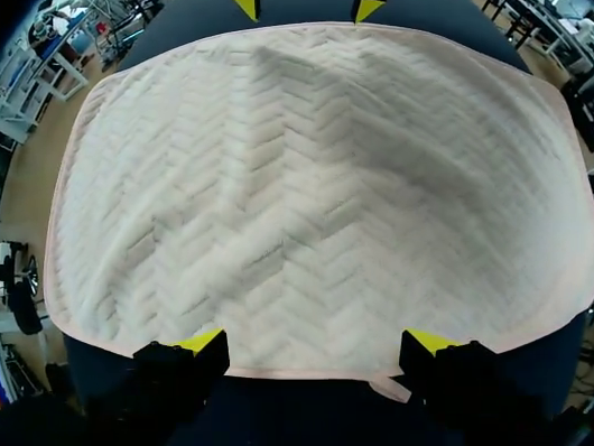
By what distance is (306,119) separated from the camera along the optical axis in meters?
0.166

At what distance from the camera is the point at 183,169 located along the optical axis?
0.162 metres

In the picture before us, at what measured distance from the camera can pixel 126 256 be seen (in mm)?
148

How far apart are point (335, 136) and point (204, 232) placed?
11.3 centimetres

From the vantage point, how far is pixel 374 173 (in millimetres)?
157

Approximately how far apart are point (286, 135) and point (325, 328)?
0.444ft

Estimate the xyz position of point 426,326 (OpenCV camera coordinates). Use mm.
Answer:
(89, 70, 134)

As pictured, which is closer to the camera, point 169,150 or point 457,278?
point 457,278

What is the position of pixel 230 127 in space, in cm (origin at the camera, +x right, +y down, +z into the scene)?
(-5.1, -7.4, 16.7)

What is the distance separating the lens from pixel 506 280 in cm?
13.4

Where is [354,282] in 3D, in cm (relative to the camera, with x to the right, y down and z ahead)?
(3.6, 3.8, 14.3)

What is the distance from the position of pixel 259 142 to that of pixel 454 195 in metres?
0.150

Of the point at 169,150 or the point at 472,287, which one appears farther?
the point at 169,150

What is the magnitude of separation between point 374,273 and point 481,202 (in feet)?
0.361

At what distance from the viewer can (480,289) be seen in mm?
136

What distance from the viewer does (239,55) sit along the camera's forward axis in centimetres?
18.5

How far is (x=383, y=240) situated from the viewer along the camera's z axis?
0.148 meters

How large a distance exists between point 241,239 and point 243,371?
8.9cm

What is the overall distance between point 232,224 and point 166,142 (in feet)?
0.320

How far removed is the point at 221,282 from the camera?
0.472 feet
